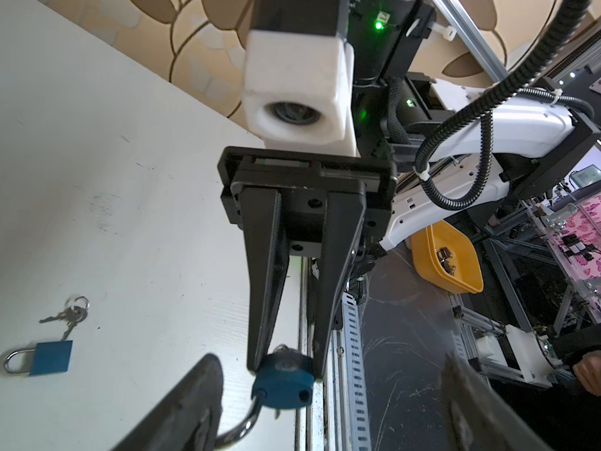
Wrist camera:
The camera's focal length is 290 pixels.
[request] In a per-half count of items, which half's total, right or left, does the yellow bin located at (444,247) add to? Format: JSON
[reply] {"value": "right"}
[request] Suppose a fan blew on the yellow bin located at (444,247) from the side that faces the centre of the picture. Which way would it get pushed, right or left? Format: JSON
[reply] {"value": "right"}
